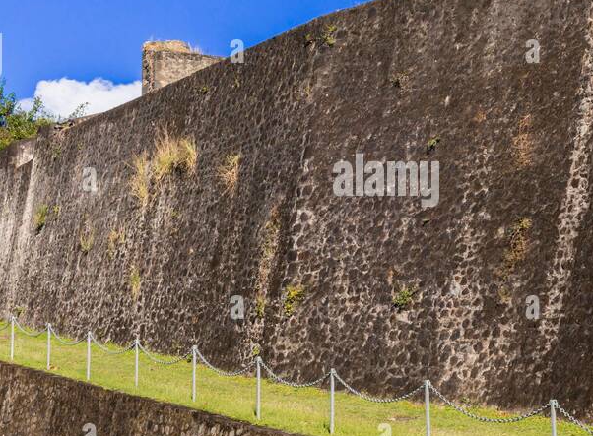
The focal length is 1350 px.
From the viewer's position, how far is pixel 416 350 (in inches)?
788

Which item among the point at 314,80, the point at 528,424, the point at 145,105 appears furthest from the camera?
the point at 145,105

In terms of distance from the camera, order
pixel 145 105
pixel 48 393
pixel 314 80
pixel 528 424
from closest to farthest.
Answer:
pixel 528 424, pixel 48 393, pixel 314 80, pixel 145 105

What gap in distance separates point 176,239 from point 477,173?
32.9ft

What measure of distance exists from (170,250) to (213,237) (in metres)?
1.97

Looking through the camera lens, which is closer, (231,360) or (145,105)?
(231,360)

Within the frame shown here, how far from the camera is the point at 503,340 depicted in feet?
60.7

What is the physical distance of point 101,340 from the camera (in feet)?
101

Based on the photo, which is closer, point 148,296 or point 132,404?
point 132,404

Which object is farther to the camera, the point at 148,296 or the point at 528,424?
the point at 148,296

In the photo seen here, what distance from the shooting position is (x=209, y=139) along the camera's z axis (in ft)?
94.5

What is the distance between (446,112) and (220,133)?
26.5ft

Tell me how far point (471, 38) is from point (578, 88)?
303 centimetres

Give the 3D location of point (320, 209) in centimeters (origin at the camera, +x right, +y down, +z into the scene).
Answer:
(42, -15, 2360)

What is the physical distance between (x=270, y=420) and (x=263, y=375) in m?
6.36

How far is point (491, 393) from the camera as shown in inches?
720

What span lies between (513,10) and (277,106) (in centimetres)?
678

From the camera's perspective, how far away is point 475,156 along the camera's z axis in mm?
20386

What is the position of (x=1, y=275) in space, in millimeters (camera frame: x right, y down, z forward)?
(-8475, 1648, 39485)

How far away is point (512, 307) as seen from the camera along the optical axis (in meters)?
18.6

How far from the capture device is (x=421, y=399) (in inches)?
767

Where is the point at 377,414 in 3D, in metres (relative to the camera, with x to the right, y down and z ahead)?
(1.10, 2.68, 18.26)

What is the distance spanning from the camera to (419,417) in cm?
1790
